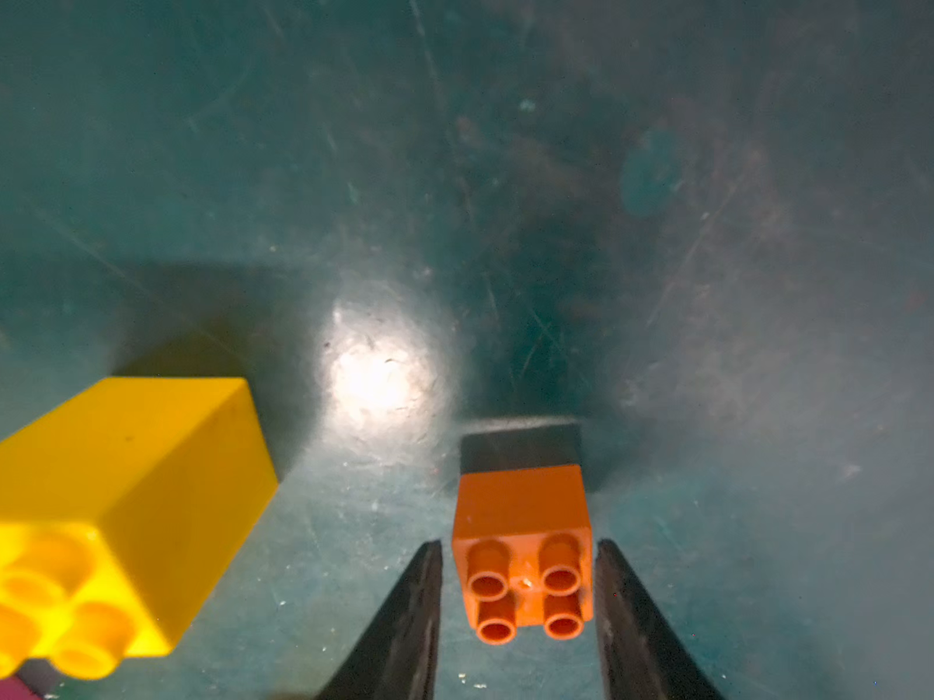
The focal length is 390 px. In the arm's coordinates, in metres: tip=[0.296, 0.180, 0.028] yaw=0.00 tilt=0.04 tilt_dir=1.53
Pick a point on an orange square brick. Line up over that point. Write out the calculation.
Orange square brick: pixel (520, 528)
Where the gripper would land: (507, 569)
Error right in the image ~ 0.002 m
Error up in the image ~ 0.017 m
Image right, in the arm's axes = (cos(yaw), sin(yaw)) = (cos(0.00), sin(0.00)) = (1.000, 0.000)
Image up, in the arm's axes = (-sin(yaw), cos(yaw)) = (0.000, 1.000)
Move = error right * image right + error up * image up = 0.002 * (1.000, 0.000) + 0.017 * (0.000, 1.000) = (0.002, 0.017) m
Target = tip + move = (0.296, 0.180) + (0.002, 0.017) = (0.298, 0.197) m
Length of the move = sqrt(0.002**2 + 0.017**2) = 0.017 m
Lined up before moving (within 0.02 m)? 0.017 < 0.02, so yes
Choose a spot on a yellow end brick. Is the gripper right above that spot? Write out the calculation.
Yellow end brick: pixel (96, 521)
Where the gripper would land: (507, 569)
Error right in the image ~ -0.061 m
Error up in the image ~ 0.039 m
Image right, in the arm's axes = (cos(yaw), sin(yaw)) = (cos(0.00), sin(0.00)) = (1.000, 0.000)
Image up, in the arm's axes = (-sin(yaw), cos(yaw)) = (0.000, 1.000)
Move = error right * image right + error up * image up = -0.061 * (1.000, 0.000) + 0.039 * (0.000, 1.000) = (-0.061, 0.039) m
Target = tip + move = (0.296, 0.180) + (-0.061, 0.039) = (0.235, 0.219) m
Length of the move = sqrt((-0.061)**2 + 0.039**2) = 0.072 m
Lined up (within 0.02 m)? 0.072 >= 0.02, so no
